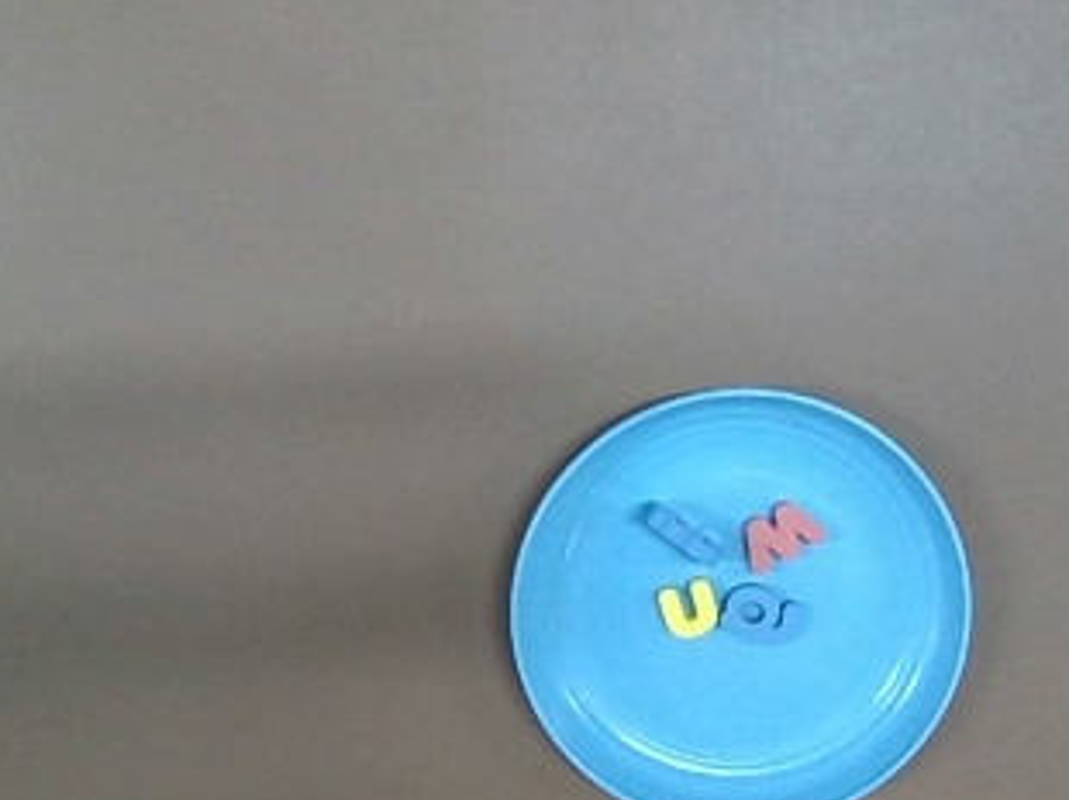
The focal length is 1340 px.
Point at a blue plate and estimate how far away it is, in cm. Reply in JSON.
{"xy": [753, 698], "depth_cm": 59.9}
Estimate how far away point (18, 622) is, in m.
0.60
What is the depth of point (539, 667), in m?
0.58
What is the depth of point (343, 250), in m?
0.57
